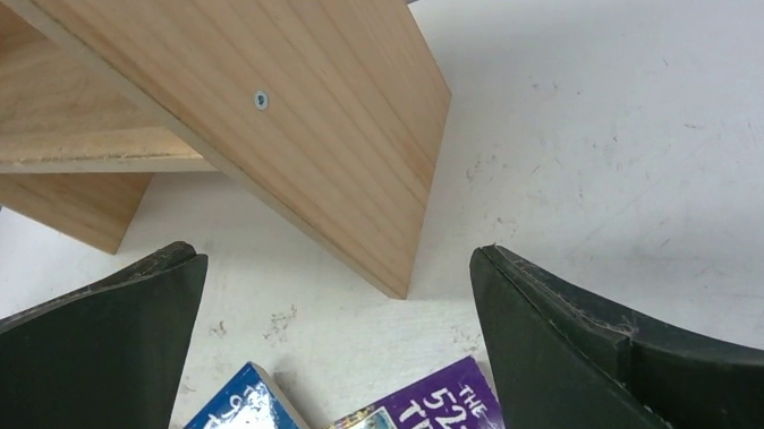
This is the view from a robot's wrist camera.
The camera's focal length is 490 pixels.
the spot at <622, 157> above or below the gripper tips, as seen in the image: Above
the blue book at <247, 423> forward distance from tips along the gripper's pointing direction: 17 mm
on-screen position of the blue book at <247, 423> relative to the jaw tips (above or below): Below
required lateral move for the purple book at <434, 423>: Right
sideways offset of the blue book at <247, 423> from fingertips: Left 67 mm
